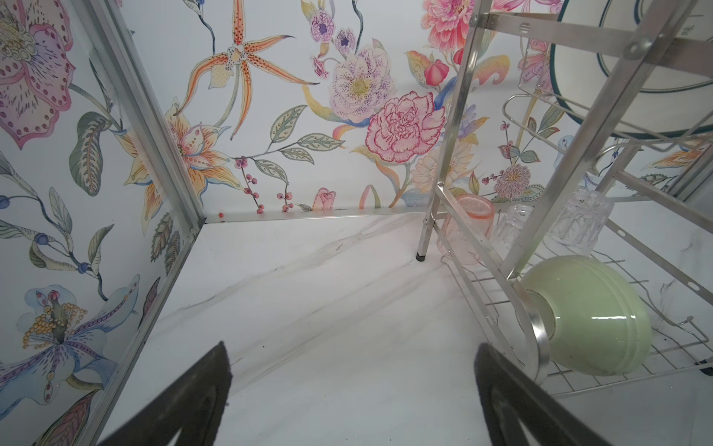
Question: With the dish rack @ 650,47 as the fixed target, is the green bowl @ 590,305 moved down or up in the image?
Answer: up

Question: Should the gripper move right or left so that it ends up closer to the green bowl @ 590,305?
Answer: right

Question: If the camera stays put, does the dish rack @ 650,47 need to go right or left to end up horizontally centred?
Answer: left

Question: The dish rack @ 650,47 stays put while the green bowl @ 590,305 is moved to it. Is that move closer to the camera or farther from the camera?
Answer: closer

